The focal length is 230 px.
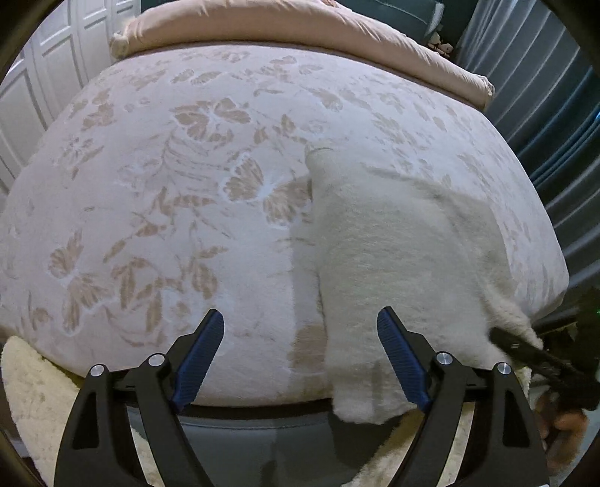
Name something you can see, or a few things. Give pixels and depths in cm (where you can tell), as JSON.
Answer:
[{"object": "floral bedspread", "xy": [168, 195], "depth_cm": 22.9}, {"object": "small cream fluffy knit garment", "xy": [398, 259], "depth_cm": 17.1}, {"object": "folded pink duvet", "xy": [300, 26]}]

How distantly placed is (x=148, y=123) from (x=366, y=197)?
356 millimetres

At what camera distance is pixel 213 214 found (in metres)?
0.230

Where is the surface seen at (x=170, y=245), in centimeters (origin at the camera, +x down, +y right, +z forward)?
(-0.5, -13.0, 20.5)

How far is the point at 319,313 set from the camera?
8.34 inches

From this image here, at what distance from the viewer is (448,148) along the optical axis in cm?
41.4

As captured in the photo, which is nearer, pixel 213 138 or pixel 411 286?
pixel 411 286

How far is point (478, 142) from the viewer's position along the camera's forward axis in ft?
1.703

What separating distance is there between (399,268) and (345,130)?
0.272 m

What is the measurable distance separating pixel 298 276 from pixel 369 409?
0.447ft

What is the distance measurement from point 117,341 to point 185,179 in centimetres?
19.5

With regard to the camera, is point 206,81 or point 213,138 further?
point 206,81

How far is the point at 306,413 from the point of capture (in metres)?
0.177

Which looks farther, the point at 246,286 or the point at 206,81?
the point at 206,81

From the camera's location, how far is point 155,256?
0.196m

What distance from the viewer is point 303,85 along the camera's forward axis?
15.58 inches

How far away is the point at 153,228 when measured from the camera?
0.208m

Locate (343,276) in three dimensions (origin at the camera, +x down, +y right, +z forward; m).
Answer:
(0.019, 0.032, 0.171)
